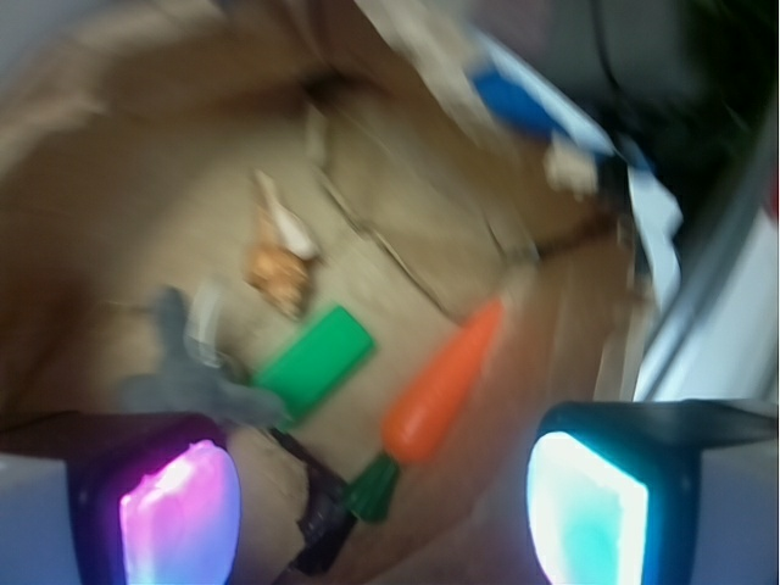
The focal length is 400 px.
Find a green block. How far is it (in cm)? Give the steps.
Position in the image: (315, 361)
Endpoints: (295, 341), (336, 386)
Size in pixels = √((336 − 295)² + (386 − 341)²) = 61 px
Actual size ≈ 2.9 cm
Depth = focal length × actual size ÷ size in pixels = 400 × 2.9 ÷ 61 = 19.0 cm
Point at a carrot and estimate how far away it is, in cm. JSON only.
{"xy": [445, 383], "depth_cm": 19.9}
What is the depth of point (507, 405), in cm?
19.6
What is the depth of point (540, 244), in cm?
20.8
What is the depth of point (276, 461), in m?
0.19
